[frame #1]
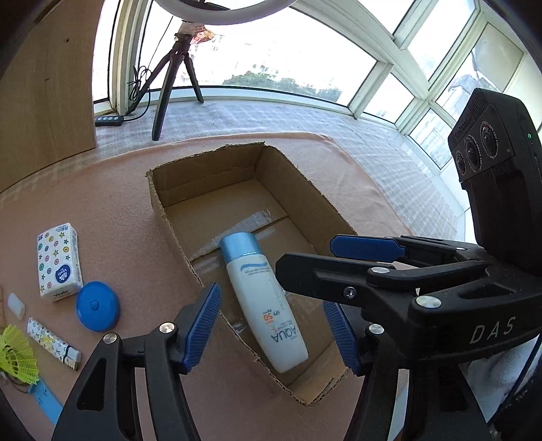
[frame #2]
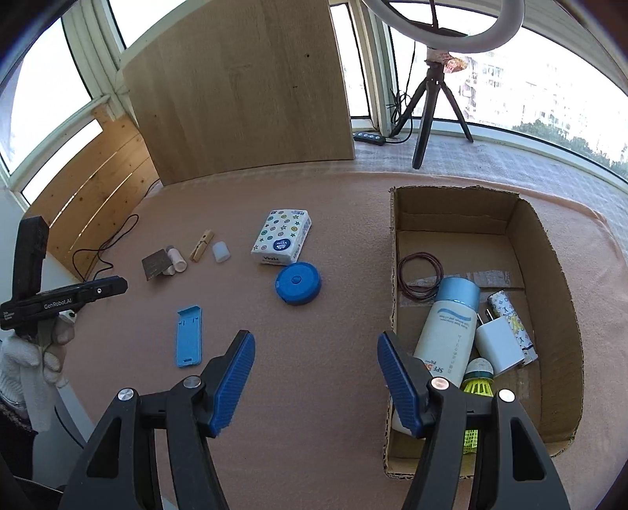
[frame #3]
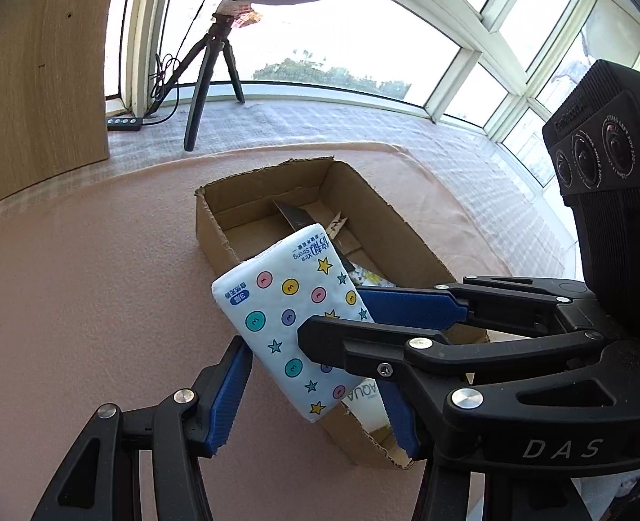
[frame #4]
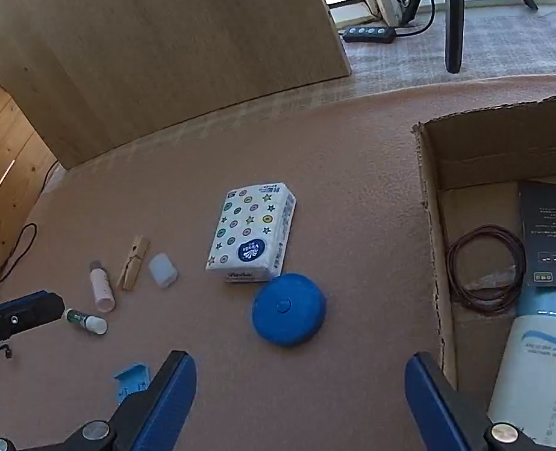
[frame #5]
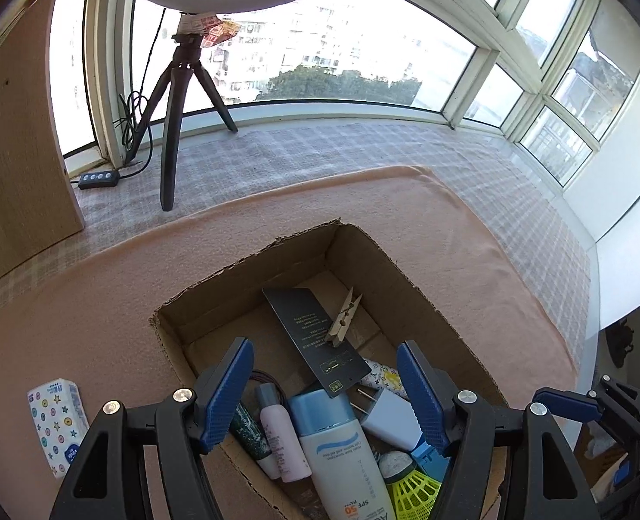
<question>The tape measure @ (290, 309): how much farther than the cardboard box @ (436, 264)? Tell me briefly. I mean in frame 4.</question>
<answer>Looks like 3.1 inches.</answer>
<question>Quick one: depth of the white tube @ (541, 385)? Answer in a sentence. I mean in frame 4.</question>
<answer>It's 4.9 inches away.</answer>
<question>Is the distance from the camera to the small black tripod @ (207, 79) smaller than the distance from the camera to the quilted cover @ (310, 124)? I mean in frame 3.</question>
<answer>yes</answer>
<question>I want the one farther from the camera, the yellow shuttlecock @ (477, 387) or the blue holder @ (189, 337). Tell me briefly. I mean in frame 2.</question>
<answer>The blue holder, I'd say.</answer>
